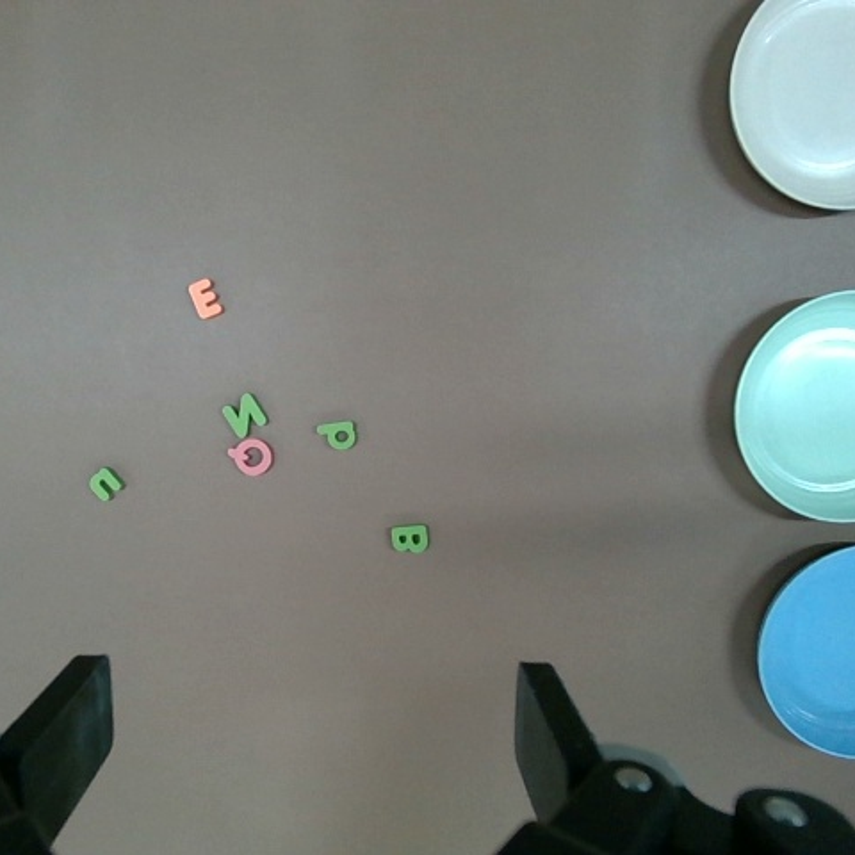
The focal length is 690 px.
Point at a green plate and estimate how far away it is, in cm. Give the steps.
Position in the image: (829, 392)
Opposite edges: (828, 296), (828, 521)
Size in the image = 521 − 296 = 225 px
Physical size ≈ 19.3 cm
Depth = focal length × physical size / size in the image = 690 × 19.3 / 225 = 59.2 cm
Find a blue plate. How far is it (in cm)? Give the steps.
Position in the image: (841, 633)
Opposite edges: (840, 551), (840, 756)
Size in the image = 756 − 551 = 205 px
Physical size ≈ 18.7 cm
Depth = focal length × physical size / size in the image = 690 × 18.7 / 205 = 62.9 cm
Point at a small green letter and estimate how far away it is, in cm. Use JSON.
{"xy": [410, 538], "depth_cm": 61.9}
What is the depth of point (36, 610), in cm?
63.6
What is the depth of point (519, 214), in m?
0.593
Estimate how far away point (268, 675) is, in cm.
63.9
